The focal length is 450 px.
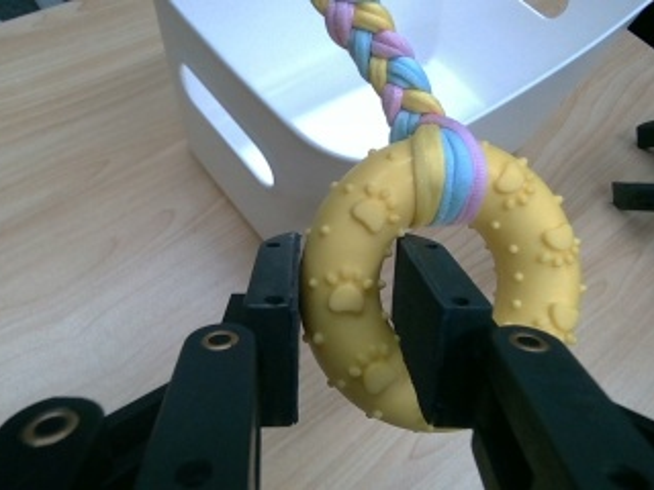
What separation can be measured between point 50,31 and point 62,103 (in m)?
0.082

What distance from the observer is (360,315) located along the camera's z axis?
0.082 meters

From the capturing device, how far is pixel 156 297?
27.9cm

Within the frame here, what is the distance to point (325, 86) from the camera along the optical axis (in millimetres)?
372

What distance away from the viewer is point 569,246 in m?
0.085

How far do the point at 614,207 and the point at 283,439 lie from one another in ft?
1.057

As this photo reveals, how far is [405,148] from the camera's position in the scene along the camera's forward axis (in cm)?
8.5

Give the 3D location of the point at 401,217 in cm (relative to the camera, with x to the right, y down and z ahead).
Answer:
(1.4, -0.5, 8.4)

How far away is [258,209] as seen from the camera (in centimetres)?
26.4

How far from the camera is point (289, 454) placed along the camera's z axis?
9.99 inches

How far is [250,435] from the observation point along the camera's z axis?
0.165ft

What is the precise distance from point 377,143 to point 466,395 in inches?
11.97

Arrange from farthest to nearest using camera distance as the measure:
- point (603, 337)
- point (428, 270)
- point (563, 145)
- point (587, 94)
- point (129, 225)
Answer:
1. point (587, 94)
2. point (563, 145)
3. point (603, 337)
4. point (129, 225)
5. point (428, 270)

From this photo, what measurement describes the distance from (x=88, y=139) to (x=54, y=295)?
12.3 centimetres

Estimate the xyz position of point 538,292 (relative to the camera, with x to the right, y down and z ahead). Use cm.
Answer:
(4.0, 0.9, 8.6)

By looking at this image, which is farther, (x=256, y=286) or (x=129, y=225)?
(x=129, y=225)

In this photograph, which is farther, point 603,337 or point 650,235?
point 650,235
